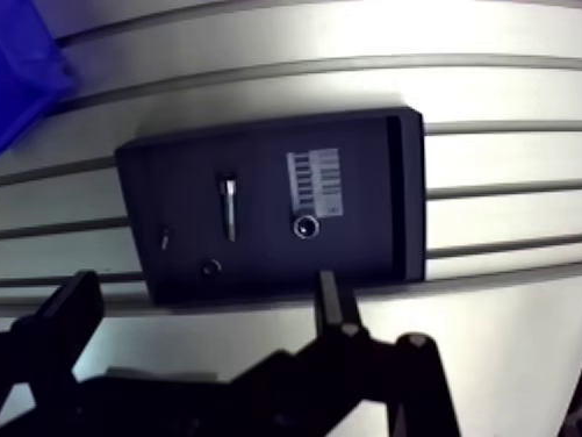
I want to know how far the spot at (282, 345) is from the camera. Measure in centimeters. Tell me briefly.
The range from the camera to the spot at (282, 345) is 36.4cm.
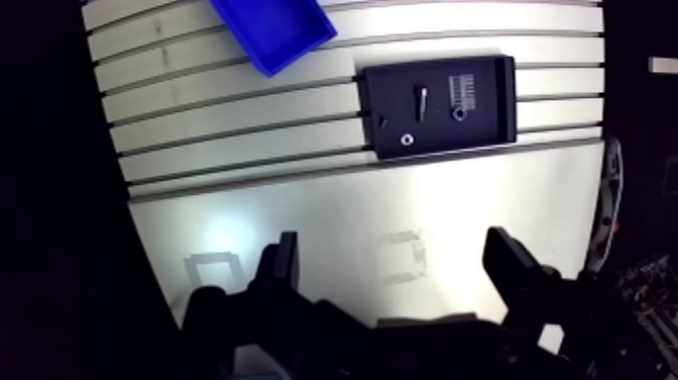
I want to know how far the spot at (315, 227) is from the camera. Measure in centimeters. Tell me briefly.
The range from the camera to the spot at (315, 227) is 58.4cm.
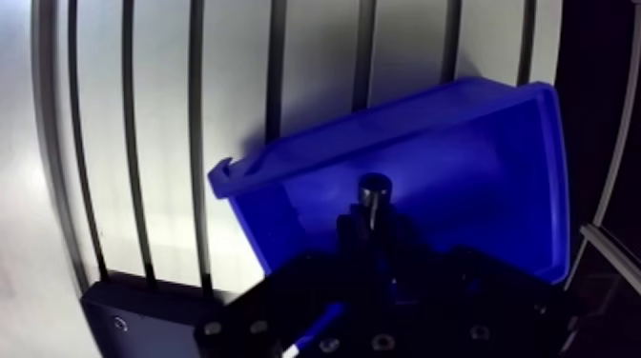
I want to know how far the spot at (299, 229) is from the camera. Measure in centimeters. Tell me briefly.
The range from the camera to the spot at (299, 229) is 23.7cm.
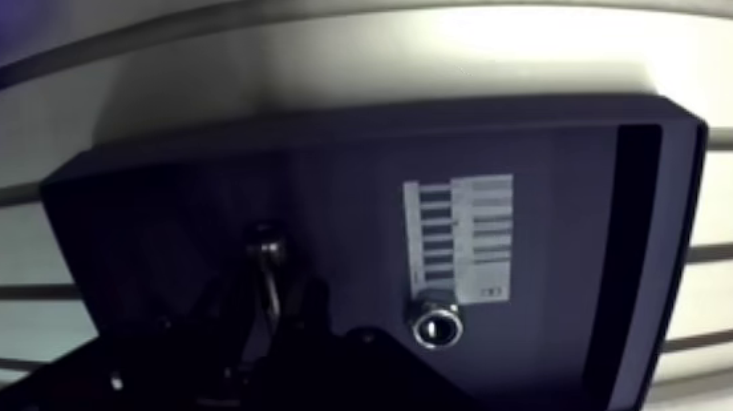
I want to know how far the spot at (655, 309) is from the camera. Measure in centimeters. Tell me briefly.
The range from the camera to the spot at (655, 309) is 15.4cm.
